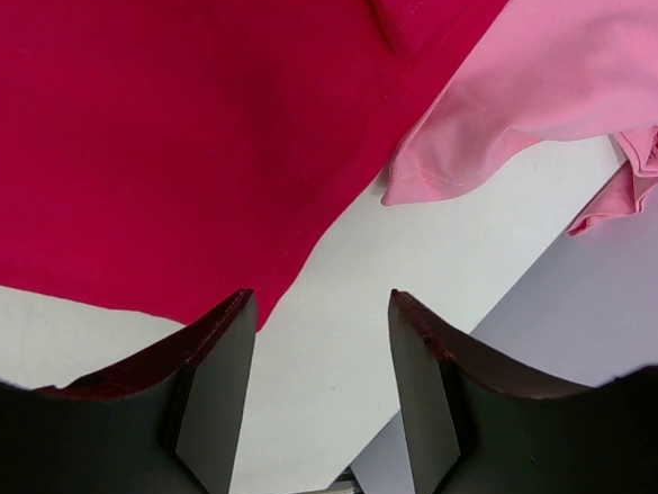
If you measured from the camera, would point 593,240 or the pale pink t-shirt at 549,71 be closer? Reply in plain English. Pretty sure it's the pale pink t-shirt at 549,71.
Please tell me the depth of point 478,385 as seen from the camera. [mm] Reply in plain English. Approximately 69 millimetres.
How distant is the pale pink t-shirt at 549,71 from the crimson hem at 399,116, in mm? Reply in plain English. About 73 millimetres.
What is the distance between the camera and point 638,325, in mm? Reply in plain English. I'd say 351 millimetres.
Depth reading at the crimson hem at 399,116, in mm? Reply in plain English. The camera is 201 millimetres from the crimson hem at 399,116.
